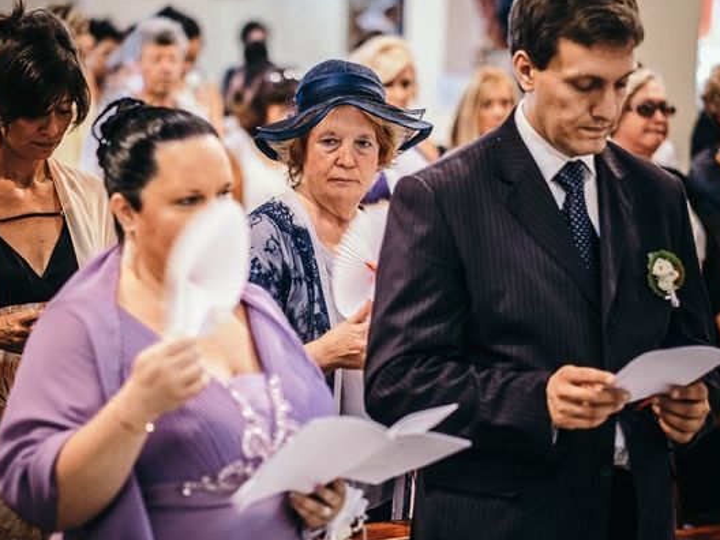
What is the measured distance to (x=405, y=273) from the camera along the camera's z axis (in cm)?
258

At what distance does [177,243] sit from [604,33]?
3.05 feet

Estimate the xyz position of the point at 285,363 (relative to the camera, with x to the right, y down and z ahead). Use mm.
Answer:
(-126, 159, 2417)

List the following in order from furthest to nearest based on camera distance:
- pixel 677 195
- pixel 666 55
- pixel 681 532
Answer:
pixel 666 55 → pixel 681 532 → pixel 677 195

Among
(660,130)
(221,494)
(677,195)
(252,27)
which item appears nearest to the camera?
(221,494)

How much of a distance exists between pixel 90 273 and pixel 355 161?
1339 mm

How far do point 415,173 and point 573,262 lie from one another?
340mm

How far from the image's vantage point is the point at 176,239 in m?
2.23

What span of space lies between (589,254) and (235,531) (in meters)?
0.86

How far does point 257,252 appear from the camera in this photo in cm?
339

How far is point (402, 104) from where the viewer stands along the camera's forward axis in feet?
20.4

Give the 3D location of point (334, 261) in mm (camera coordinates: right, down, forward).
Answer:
(-56, -20, 3174)

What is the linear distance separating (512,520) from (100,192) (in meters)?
1.64

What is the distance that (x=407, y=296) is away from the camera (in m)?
2.58

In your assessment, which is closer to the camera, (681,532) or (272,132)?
(272,132)

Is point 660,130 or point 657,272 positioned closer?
point 657,272

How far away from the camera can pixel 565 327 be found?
2.56 metres

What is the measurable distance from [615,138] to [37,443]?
4.34 meters

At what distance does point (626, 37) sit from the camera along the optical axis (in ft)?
8.45

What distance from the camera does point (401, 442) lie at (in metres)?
2.25

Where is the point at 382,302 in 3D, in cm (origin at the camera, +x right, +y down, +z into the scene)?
(4, 6, 263)

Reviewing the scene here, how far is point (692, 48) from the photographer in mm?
8918

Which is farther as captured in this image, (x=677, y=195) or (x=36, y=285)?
(x=36, y=285)
